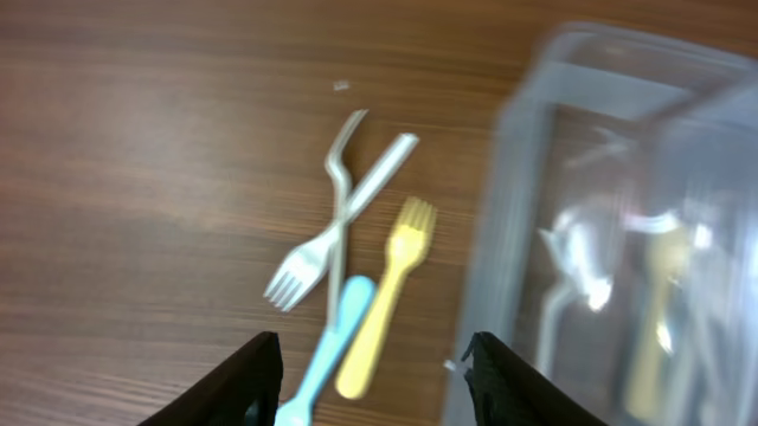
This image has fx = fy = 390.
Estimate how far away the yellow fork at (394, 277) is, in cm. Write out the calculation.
Physical size ≈ 16.0 cm
Endpoints: (345, 397), (425, 202)
Size in the image = sqrt((425 - 345)^2 + (397 - 202)^2) = 211 px
Depth = focal length * physical size / size in the image = 390 * 16.0 / 211 = 29.6 cm
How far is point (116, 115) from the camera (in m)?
0.299
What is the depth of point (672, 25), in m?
0.322
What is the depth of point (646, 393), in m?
0.302
